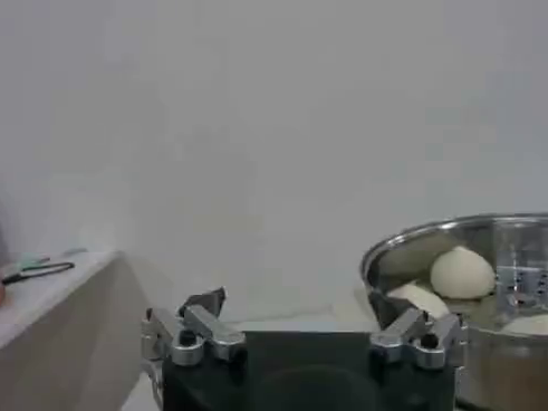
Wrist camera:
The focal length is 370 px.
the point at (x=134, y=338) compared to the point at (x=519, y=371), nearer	the point at (x=519, y=371)
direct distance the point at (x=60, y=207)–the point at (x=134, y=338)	338mm
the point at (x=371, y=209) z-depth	733mm
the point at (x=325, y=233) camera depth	753mm
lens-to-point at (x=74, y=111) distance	745mm
